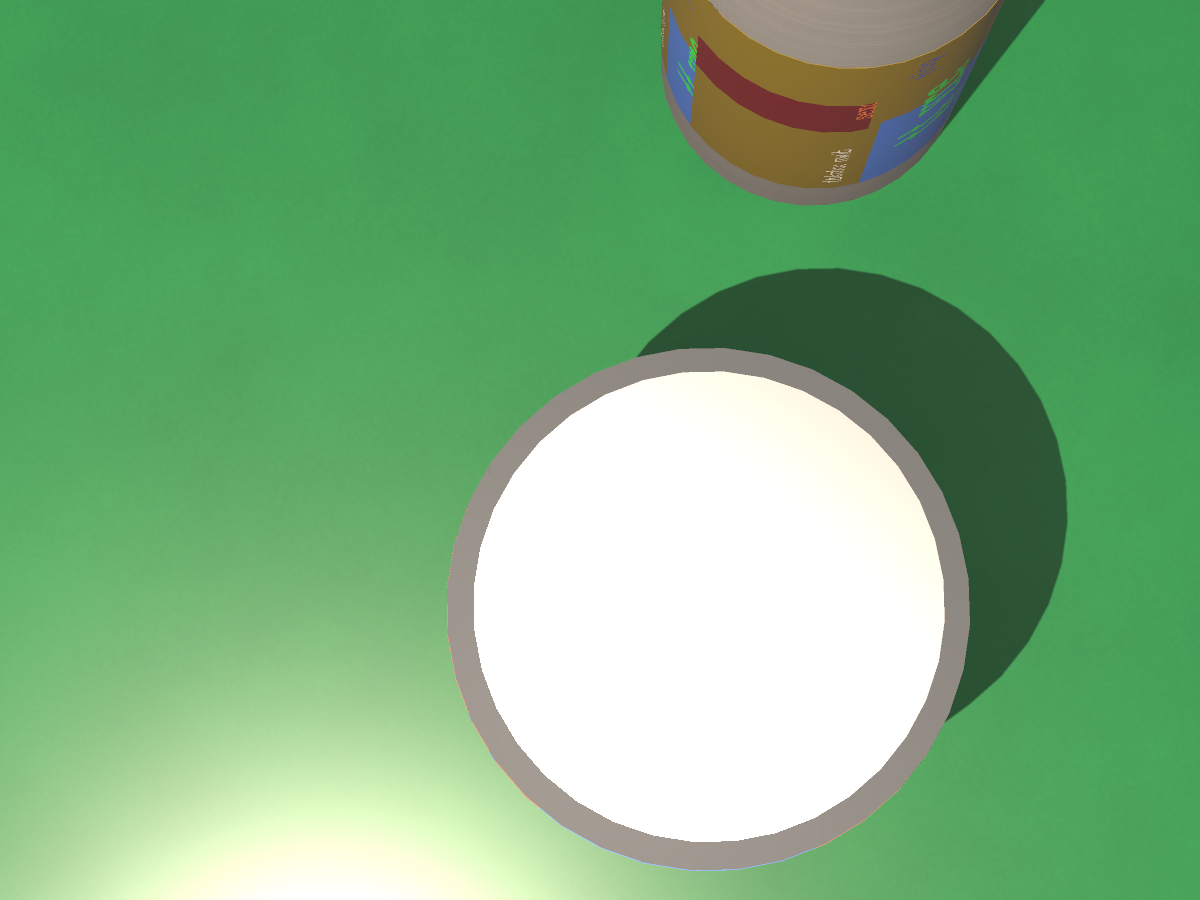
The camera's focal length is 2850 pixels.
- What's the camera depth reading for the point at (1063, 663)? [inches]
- about 20.0in
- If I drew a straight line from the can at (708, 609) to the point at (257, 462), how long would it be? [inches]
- about 5.5in
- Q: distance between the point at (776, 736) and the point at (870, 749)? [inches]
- about 0.5in
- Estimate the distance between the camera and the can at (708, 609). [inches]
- about 15.7in
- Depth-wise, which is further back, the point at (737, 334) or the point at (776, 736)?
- the point at (737, 334)
